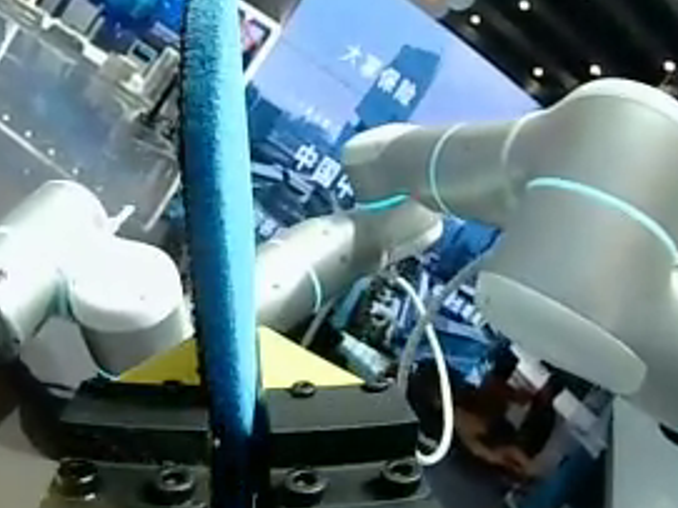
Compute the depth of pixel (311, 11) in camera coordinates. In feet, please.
6.7
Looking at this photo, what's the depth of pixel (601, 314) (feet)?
1.0
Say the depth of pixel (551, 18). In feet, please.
22.4
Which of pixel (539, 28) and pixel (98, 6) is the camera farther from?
pixel (539, 28)
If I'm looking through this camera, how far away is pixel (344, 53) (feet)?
6.8
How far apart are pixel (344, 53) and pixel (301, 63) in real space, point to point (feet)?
0.6
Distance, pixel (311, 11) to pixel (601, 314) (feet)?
6.7
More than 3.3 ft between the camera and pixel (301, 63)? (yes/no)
Yes.
